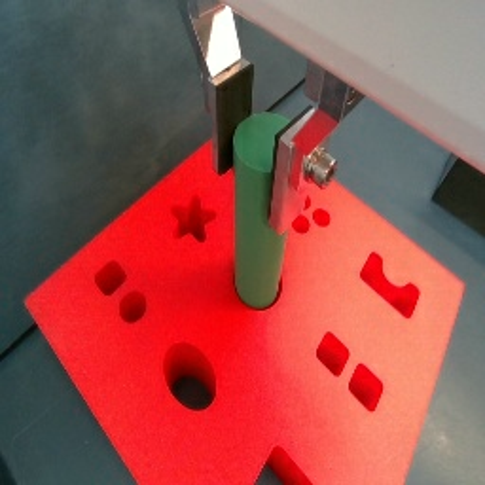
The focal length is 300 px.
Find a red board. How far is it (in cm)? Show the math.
Pixel: (334, 381)
Opposite edges: (51, 278), (431, 390)
Size in the image = √((431 - 51)² + (390 - 278)²) = 396 px
Real size ≈ 26.1 cm
Distance = focal length × real size / size in the image = 300 × 26.1 / 396 = 19.8 cm
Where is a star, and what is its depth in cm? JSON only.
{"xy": [192, 220], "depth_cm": 26.0}
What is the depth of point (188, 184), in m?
0.26
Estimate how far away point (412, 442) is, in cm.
17.5
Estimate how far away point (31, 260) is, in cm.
23.5
